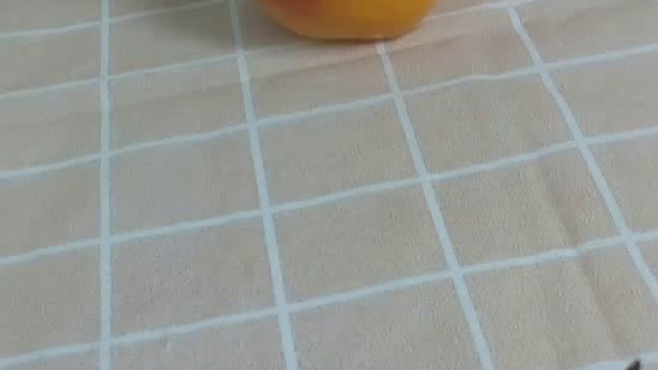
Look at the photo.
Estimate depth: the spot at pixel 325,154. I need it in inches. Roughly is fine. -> Around 13 inches
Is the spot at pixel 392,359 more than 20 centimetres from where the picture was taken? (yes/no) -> Yes
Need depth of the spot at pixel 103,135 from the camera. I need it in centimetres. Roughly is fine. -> Around 36 centimetres
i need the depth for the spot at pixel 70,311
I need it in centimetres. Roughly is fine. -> Around 30 centimetres
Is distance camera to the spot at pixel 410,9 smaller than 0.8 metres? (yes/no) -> Yes
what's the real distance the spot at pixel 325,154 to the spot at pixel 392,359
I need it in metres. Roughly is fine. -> Around 0.08 metres
